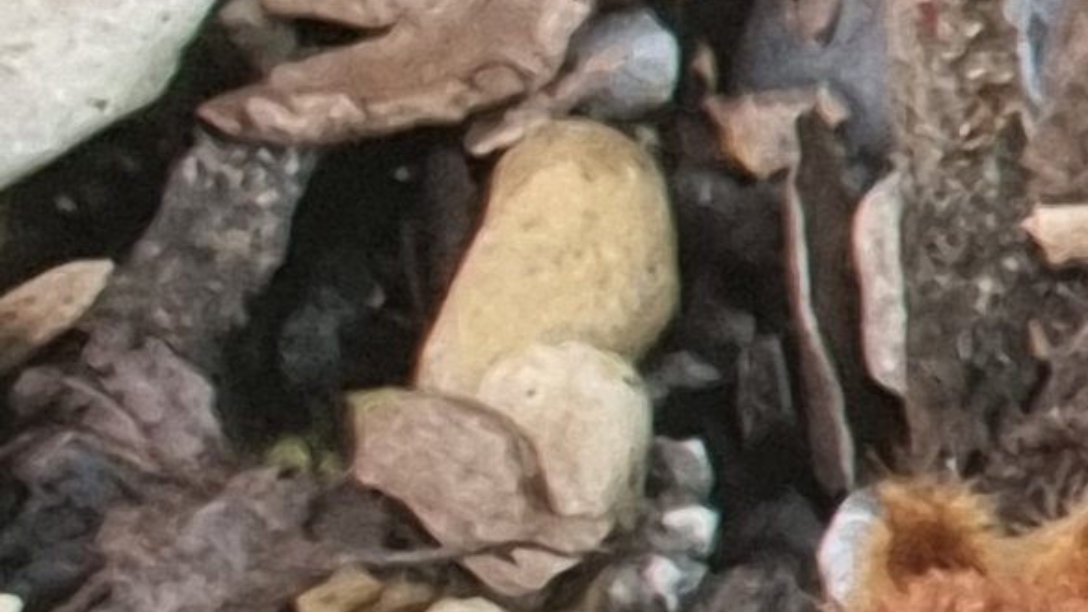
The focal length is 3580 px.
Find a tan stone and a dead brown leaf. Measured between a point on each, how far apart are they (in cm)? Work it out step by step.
Tan stone: pixel (558, 259), depth ≈ 15.2 cm
Dead brown leaf: pixel (471, 19), depth ≈ 15.4 cm
Gap across the image ≈ 1.1 cm
Depth gap = 15.4 - 15.2 = 0.2 cm
Distance = √(gap across the image² + depth gap²) = √(1.1² + 0.2²) = 1.1 cm
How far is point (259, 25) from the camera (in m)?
0.16
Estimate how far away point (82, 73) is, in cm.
15.2
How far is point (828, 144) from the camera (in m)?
0.16
